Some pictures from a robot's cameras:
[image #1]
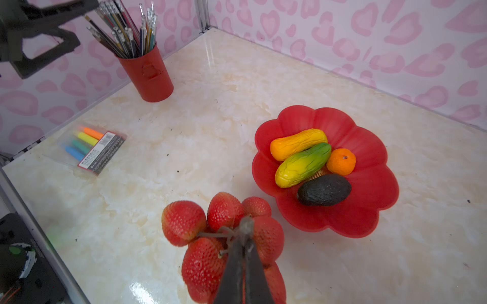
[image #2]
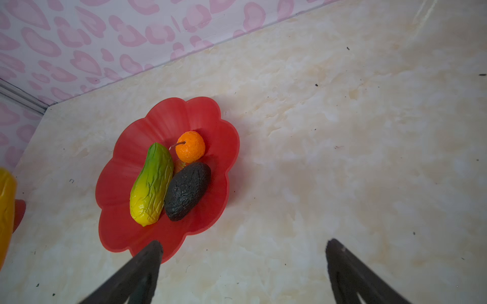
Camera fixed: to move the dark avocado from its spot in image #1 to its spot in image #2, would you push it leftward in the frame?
Yes.

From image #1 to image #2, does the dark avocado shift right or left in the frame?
Left.

